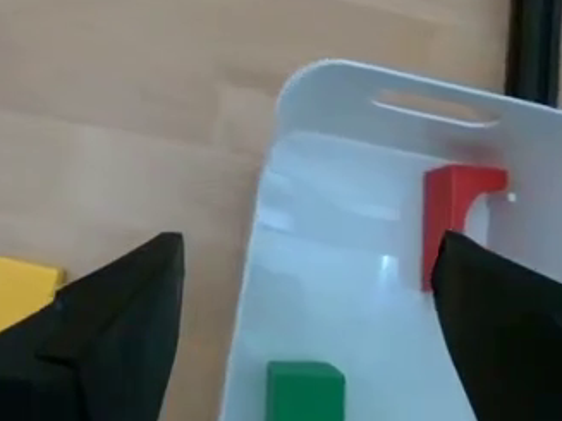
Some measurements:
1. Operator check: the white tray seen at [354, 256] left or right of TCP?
right
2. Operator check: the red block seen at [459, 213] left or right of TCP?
right
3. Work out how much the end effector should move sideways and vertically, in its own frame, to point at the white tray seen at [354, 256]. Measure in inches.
The alignment correction needed for the white tray seen at [354, 256] in the end effector's frame is 1.4 in to the right and 3.5 in down.
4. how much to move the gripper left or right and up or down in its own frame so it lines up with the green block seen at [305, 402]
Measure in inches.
Shift 0.3 in to the right and 4.8 in down.
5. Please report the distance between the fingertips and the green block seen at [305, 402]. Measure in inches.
That's about 5.9 in.
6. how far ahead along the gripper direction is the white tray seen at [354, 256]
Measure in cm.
14.6 cm along the approach axis.
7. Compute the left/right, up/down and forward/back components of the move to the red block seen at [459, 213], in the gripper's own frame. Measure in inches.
Using the gripper's own axes, the move from the fingertips to the red block seen at [459, 213] is 3.2 in to the right, 2.4 in down and 5.4 in forward.
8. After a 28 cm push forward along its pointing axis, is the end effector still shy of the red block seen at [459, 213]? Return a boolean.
false
